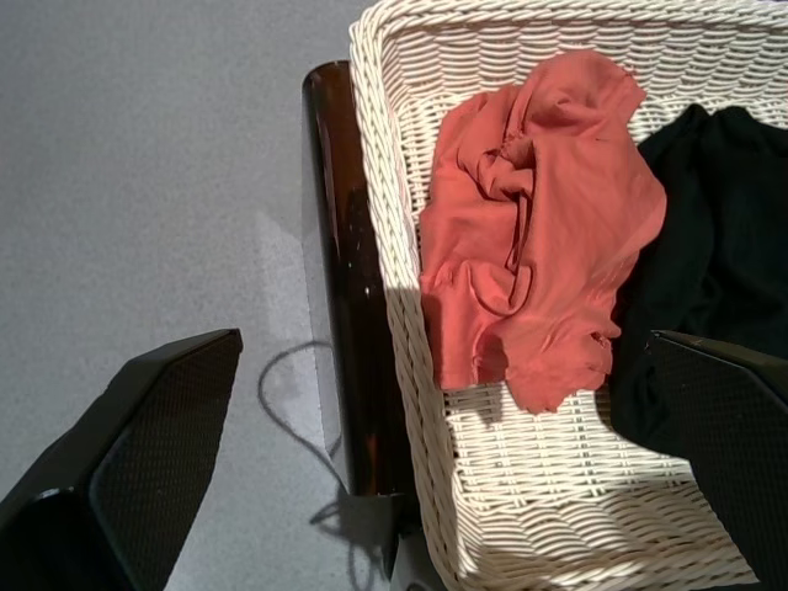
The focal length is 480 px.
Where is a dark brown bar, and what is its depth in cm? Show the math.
Pixel: (351, 282)
Opposite edges: (317, 67), (384, 494)
Size in pixels = sqrt((384 - 317)^2 + (494 - 67)^2) = 432 px
Actual size ≈ 26.8 cm
Distance from the camera = focal length * actual size / size in pixels = 480 * 26.8 / 432 = 29.8 cm
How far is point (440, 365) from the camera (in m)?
0.24
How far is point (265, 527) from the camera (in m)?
0.60
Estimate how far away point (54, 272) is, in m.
0.65
